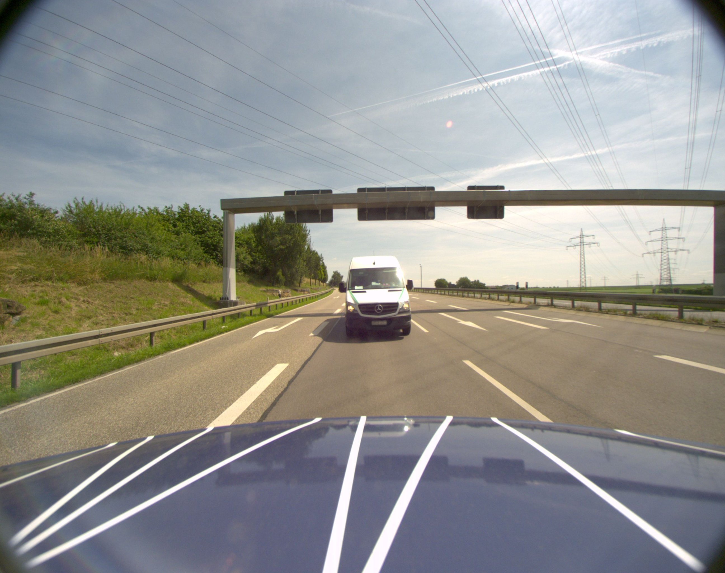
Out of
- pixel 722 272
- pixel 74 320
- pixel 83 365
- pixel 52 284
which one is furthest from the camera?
pixel 722 272

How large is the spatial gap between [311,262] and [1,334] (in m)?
31.5

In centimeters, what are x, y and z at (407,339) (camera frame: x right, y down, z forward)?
(130, 150, 761)

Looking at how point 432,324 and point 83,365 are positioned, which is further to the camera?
point 432,324

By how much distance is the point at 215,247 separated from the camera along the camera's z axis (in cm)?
2132

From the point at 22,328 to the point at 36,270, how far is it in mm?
3161

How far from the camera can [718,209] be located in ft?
47.8

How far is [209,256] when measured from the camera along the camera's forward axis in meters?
20.7

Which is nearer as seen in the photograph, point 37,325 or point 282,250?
point 37,325

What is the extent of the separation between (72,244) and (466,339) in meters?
15.6

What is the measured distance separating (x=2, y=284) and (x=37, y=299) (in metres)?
0.80

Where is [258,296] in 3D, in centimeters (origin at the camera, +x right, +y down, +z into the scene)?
(-843, 54, 2035)

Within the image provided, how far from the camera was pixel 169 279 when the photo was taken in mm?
13399

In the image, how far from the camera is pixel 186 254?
16.8m

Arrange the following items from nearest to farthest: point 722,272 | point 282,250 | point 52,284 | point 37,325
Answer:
point 37,325 < point 52,284 < point 722,272 < point 282,250

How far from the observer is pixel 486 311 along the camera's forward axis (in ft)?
45.2

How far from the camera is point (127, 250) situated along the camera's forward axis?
12.5 meters

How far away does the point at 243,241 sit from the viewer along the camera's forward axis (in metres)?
25.1

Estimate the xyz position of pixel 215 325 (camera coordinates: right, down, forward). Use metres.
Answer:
(-6.82, 1.68, 11.69)

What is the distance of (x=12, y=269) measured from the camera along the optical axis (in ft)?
25.2

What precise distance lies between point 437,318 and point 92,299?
1328 centimetres

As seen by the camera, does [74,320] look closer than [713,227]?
Yes

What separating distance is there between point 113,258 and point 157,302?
2.87m
